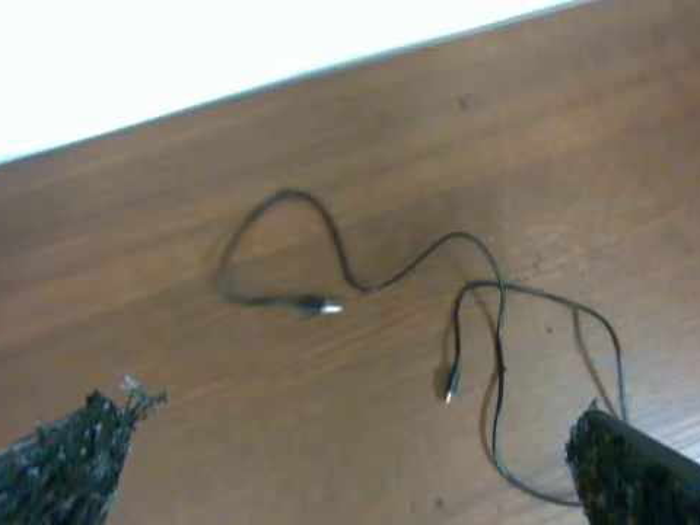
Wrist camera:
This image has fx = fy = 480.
[request] How far ahead along the tool axis is the small plug seen at <317, 305> from the TCP?
[reply] Approximately 24.7 cm.
[request] In image terms, is the small plug seen at <317, 305> left of the end effector?
[reply] Yep.
